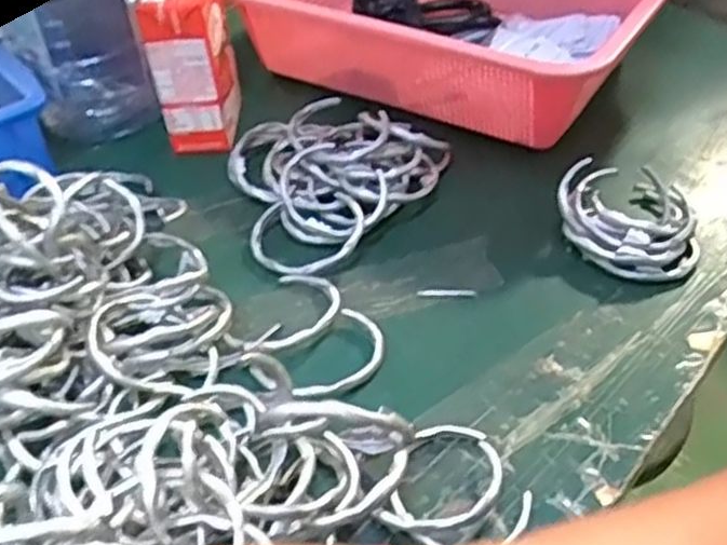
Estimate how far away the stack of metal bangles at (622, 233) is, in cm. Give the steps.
Endpoints: (561, 220), (696, 220)
Physical size ≈ 7.8 cm
Apparent size = 696 - 561 = 135 px
Focal length ≈ 810 px
Depth = focal length * physical size / apparent size = 810 * 7.8 / 135 = 46.8 cm
